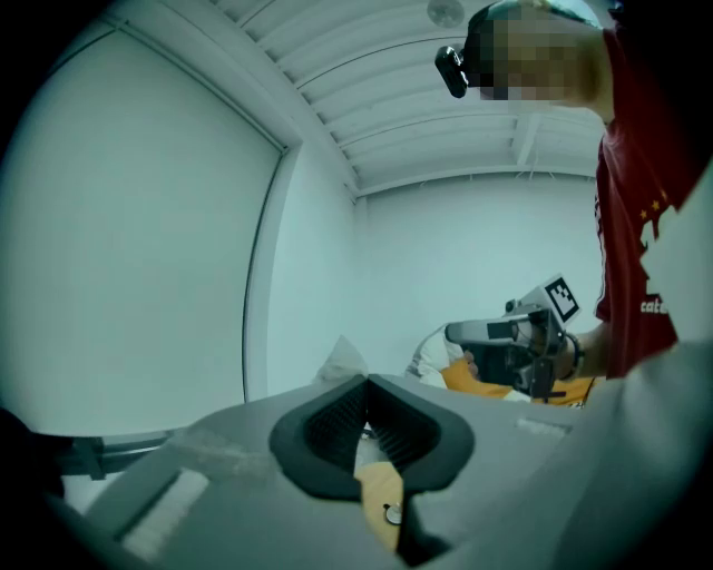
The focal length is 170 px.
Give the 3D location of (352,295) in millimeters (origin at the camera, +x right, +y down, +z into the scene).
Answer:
(-61, 104, 1678)

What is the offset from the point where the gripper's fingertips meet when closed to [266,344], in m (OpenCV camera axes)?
(-0.474, 0.248, 0.655)

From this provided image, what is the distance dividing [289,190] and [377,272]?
1.094 m

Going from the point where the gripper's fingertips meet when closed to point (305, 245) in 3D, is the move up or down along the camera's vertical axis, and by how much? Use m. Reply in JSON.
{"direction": "up", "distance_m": 0.330}

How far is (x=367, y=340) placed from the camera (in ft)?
5.245

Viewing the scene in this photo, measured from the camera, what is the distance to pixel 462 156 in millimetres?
1360

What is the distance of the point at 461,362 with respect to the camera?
89.1 cm

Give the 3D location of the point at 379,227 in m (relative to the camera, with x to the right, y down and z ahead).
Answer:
(0.231, -0.646, 1.811)

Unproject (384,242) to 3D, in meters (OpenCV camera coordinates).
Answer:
(0.280, -0.463, 1.750)

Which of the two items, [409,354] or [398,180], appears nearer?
[409,354]

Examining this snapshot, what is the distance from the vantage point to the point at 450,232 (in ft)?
4.892

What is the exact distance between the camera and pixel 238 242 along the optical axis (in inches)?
33.20

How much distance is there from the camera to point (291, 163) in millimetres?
1067

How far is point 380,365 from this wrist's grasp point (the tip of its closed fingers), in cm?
157.3

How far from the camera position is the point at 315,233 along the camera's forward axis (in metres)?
1.226

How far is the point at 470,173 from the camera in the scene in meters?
1.369

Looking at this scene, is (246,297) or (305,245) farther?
(305,245)

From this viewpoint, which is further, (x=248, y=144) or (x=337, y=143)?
(x=337, y=143)

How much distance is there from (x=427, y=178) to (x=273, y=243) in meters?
1.664

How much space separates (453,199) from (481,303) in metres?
1.096

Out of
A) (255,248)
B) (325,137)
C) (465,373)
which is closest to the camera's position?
(465,373)

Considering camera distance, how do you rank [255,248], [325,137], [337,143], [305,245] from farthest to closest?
[337,143], [325,137], [305,245], [255,248]

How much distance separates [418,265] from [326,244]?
876mm

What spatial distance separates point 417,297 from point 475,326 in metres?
1.397

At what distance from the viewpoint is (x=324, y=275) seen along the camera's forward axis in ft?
4.206

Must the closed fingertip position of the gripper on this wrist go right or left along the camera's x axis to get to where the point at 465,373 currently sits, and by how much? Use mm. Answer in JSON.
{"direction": "right", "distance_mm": 615}

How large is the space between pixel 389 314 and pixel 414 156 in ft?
5.533
